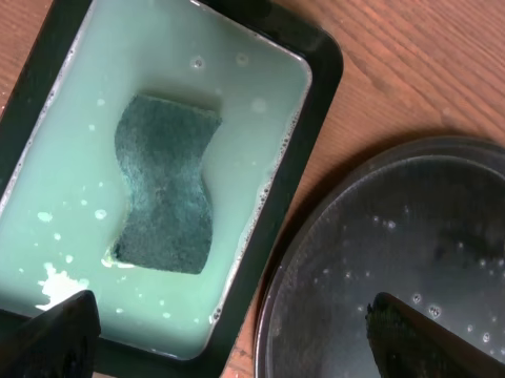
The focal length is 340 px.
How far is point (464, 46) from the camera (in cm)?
31.9
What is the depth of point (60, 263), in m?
0.238
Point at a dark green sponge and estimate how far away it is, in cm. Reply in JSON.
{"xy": [166, 129], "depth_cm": 22.5}
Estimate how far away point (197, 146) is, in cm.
23.2
